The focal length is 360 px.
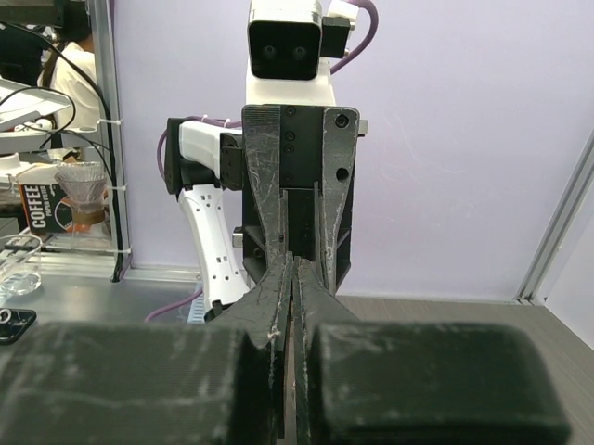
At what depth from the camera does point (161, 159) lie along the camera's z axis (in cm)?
71.5

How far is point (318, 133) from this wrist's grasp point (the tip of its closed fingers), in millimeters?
99

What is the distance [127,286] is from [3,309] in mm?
206

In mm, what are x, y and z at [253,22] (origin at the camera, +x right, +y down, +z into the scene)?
(-25, -111, 200)

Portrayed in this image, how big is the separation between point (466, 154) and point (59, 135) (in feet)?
2.630

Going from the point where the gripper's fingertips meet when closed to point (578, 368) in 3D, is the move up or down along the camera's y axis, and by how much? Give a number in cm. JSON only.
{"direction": "down", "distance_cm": 27.0}

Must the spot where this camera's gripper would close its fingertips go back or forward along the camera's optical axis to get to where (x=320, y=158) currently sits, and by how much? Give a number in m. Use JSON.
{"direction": "forward", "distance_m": 0.069}

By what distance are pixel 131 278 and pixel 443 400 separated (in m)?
0.854

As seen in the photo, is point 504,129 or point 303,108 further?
point 504,129

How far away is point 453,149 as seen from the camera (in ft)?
2.542

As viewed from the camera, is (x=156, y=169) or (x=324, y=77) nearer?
(x=324, y=77)

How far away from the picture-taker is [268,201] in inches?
7.85

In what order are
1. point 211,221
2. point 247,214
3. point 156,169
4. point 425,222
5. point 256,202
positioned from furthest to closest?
1. point 425,222
2. point 156,169
3. point 211,221
4. point 247,214
5. point 256,202

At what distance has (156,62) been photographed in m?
0.664

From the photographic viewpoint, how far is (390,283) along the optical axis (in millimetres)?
910

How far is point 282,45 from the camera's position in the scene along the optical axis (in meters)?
0.214

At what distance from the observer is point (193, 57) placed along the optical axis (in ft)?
2.181

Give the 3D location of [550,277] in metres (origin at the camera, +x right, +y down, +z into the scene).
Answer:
(0.635, 0.140, 0.904)

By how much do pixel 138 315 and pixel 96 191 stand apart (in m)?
0.326

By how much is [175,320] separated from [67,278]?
0.273 m

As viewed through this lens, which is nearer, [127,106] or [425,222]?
[127,106]

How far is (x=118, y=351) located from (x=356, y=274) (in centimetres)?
88.3

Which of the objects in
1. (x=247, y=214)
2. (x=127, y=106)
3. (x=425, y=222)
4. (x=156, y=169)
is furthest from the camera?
(x=425, y=222)

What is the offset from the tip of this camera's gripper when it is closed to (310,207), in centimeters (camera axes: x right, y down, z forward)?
(1.0, -2.7, 8.1)

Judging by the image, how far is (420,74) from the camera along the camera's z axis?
70.3 centimetres

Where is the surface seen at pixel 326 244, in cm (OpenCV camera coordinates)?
(1.4, 1.1, 18.3)

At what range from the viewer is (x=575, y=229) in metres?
0.844
